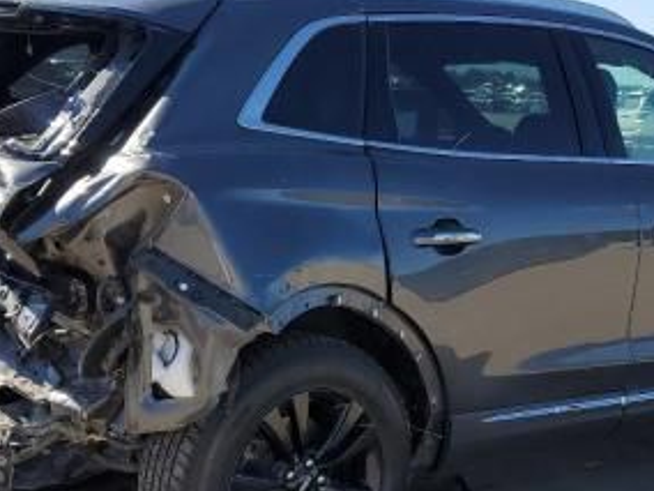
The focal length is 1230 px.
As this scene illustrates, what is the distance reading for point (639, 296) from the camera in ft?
15.0

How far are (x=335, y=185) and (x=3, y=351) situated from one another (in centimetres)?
112

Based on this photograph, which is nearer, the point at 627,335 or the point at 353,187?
the point at 353,187

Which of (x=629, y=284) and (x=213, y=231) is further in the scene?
(x=629, y=284)

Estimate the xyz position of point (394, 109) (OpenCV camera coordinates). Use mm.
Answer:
(222, -441, 4023)

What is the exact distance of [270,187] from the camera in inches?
141

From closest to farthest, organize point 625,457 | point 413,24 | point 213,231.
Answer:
point 213,231
point 413,24
point 625,457

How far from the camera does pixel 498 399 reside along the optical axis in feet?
13.8

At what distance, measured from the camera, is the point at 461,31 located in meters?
4.31

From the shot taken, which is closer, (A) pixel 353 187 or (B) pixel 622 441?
(A) pixel 353 187

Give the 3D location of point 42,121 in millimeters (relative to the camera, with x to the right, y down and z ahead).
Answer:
(-871, -380, 3801)

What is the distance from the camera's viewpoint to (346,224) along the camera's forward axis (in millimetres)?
3711

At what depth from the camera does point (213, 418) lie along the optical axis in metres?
3.45

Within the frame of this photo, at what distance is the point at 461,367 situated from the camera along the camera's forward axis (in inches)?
160

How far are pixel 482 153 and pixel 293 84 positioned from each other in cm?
75

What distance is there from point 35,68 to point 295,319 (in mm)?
1479

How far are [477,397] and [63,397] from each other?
56.6 inches

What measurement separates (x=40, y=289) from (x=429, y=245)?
47.6 inches

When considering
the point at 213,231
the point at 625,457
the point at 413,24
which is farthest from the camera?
the point at 625,457

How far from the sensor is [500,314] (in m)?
4.12

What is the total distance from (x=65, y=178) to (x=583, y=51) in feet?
7.03

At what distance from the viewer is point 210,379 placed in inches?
130

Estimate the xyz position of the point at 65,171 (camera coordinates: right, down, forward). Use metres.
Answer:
(-0.72, -0.20, 3.41)
